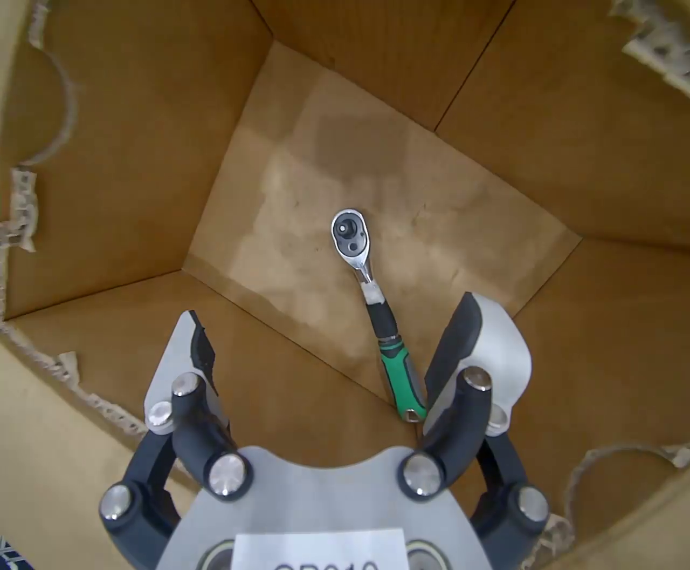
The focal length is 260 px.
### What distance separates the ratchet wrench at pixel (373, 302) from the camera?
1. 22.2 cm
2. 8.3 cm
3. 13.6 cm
1.

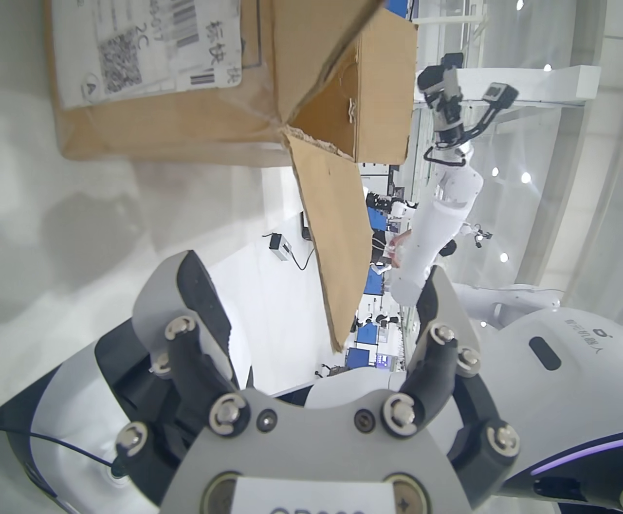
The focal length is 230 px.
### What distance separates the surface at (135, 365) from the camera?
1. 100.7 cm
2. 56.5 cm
2.

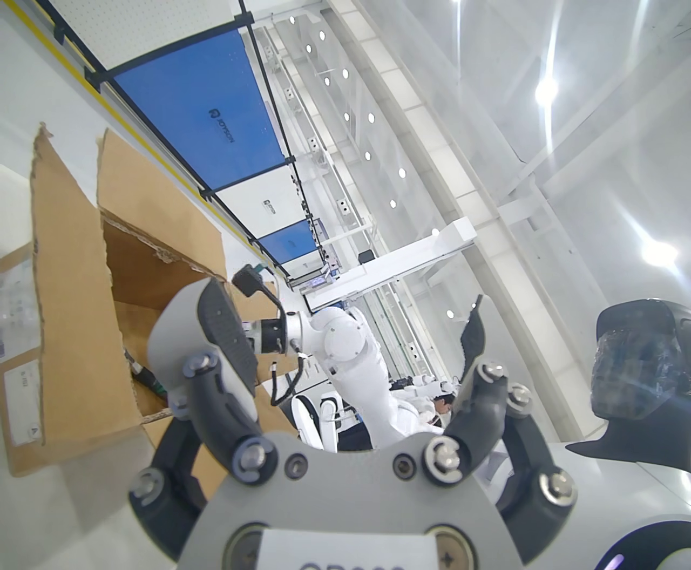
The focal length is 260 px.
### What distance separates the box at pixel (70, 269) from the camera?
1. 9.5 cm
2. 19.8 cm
2.

